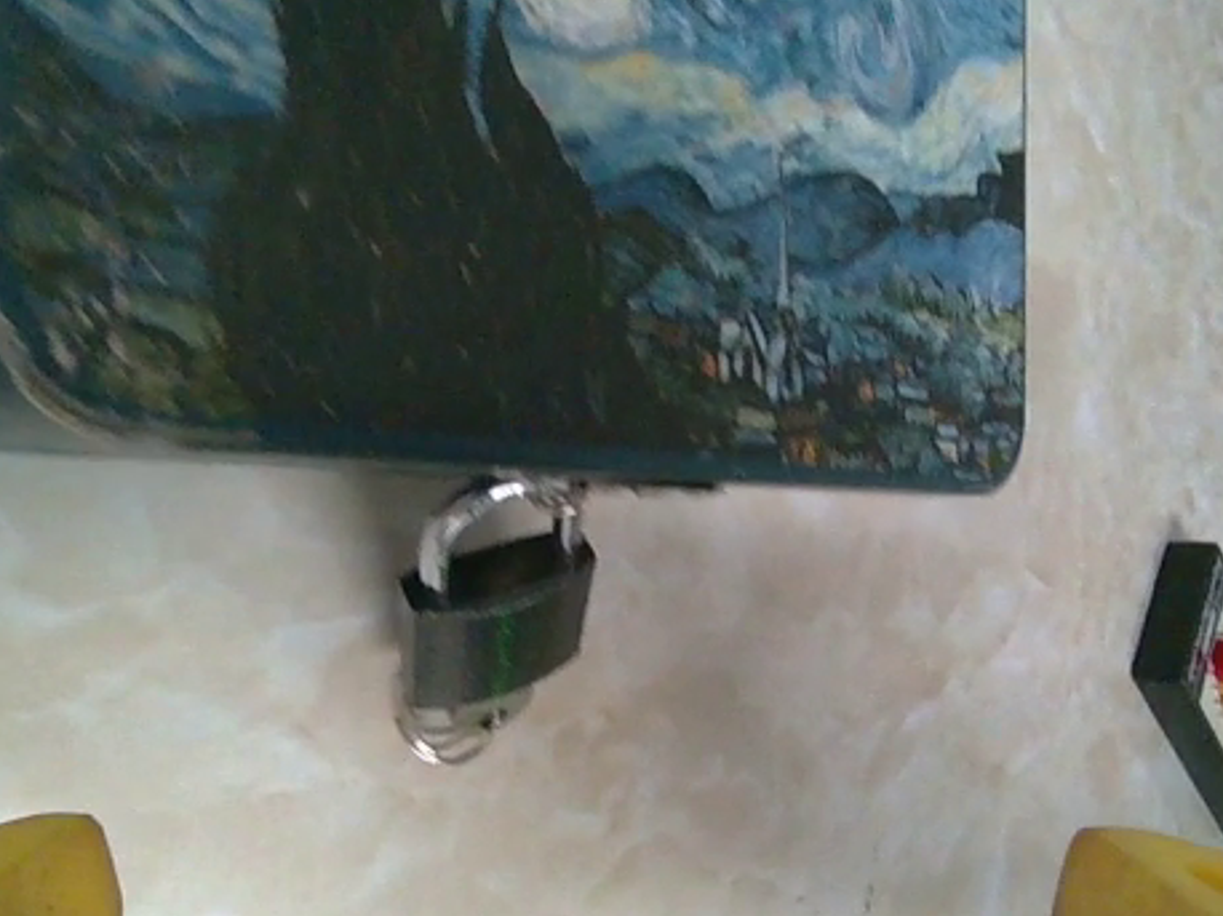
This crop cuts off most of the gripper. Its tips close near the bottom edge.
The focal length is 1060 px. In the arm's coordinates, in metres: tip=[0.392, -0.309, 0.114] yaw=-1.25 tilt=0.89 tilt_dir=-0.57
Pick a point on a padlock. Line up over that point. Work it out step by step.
Padlock: at (498, 615)
Spot straight below the gripper: (157, 734)
Gap right in the image ≈ 0.037 m
Gap up in the image ≈ 0.018 m
Image right, in the arm's axes = (cos(yaw), sin(yaw)) = (cos(-1.25), sin(-1.25)) = (0.315, -0.949)
Image up, in the arm's axes = (-sin(yaw), cos(yaw)) = (0.949, 0.315)
Move = gap right × image right + gap up × image up = 0.037 × (0.315, -0.949) + 0.018 × (0.949, 0.315) = (0.029, -0.029) m
Target = tip + move = (0.392, -0.309) + (0.029, -0.029) = (0.421, -0.338) m
Distance to move = √(0.029² + (-0.029)²) = 0.041 m
Already lined up (within 0.02 m)? 0.041 ≥ 0.02, so no
